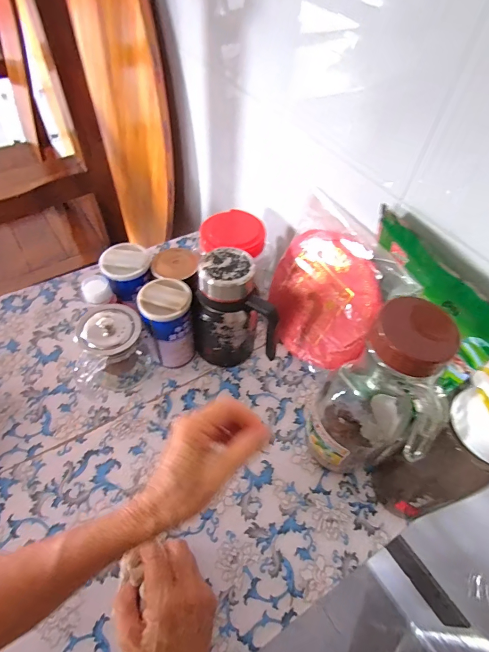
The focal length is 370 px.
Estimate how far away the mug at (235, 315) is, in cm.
49.5
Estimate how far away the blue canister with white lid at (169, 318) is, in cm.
50.4
